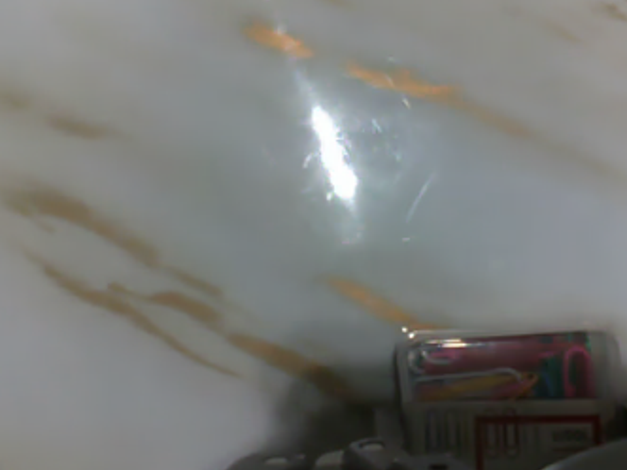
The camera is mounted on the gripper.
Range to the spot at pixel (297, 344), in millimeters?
227 millimeters.
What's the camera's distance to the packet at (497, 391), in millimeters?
188 millimeters.
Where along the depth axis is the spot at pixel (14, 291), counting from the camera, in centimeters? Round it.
23 centimeters.
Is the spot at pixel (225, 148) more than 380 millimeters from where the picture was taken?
No.
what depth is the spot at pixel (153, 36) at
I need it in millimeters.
231 millimeters.
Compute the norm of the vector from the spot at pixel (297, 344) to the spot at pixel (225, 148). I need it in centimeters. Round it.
6 centimeters.
